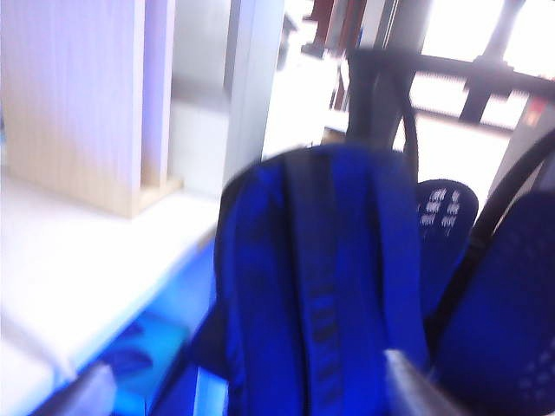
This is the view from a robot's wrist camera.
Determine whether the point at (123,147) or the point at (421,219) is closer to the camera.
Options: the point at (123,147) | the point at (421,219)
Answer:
the point at (123,147)
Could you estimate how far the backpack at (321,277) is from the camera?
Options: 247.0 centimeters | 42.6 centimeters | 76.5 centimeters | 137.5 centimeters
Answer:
42.6 centimeters
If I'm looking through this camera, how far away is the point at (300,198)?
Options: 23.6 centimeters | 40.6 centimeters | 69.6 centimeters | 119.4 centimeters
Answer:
40.6 centimeters
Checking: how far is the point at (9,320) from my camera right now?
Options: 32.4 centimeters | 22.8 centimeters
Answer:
32.4 centimeters
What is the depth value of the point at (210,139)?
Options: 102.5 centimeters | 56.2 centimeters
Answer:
56.2 centimeters
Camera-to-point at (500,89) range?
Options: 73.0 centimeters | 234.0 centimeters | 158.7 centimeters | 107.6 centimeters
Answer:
73.0 centimeters
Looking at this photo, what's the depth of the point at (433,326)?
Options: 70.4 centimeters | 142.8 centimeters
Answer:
70.4 centimeters
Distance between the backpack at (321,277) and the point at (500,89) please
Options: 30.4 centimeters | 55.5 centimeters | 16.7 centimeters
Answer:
55.5 centimeters
